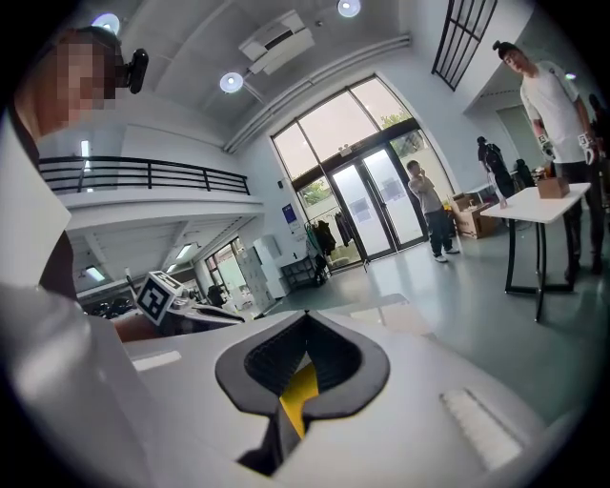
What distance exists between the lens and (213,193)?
8.645ft

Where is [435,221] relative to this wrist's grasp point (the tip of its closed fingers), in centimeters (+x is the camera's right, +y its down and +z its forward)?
(186.2, -32.9, 158.2)

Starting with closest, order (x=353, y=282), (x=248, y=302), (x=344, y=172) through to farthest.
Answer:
(x=353, y=282) < (x=344, y=172) < (x=248, y=302)

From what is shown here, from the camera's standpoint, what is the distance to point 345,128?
118.18 inches

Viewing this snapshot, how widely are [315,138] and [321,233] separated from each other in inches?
99.43

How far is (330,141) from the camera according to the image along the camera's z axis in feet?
10.53

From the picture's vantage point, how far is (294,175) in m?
3.71

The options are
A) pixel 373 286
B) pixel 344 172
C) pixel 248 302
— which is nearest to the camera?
pixel 373 286

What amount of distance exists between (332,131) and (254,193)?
2.75m

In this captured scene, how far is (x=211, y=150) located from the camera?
10.594ft

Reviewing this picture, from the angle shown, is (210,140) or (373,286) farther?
(210,140)

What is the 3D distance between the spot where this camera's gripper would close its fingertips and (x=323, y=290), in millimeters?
2975

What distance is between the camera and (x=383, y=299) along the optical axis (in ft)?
1.81

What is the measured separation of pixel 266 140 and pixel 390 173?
3.44 m

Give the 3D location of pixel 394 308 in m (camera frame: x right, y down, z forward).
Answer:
(0.324, 0.256, 0.465)

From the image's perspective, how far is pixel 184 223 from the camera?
7.990 feet

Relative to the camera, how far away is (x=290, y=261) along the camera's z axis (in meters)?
3.84

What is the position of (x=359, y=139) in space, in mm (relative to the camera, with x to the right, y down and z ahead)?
(1243, -2421, 2929)

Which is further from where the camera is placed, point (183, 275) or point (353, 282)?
point (183, 275)

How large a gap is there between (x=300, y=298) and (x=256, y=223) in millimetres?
2500

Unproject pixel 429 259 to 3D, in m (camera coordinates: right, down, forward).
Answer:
(2.026, 0.322, 1.973)

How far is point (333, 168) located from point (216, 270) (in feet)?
19.67

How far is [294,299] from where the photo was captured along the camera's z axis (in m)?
3.04

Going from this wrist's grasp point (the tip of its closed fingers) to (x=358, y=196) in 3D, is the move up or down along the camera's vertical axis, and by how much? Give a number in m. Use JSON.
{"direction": "up", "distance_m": 1.079}

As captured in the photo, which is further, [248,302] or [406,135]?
[248,302]

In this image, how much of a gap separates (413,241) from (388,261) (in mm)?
809

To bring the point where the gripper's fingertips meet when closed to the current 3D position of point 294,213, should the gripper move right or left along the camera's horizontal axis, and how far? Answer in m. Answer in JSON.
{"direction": "left", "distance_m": 0.345}
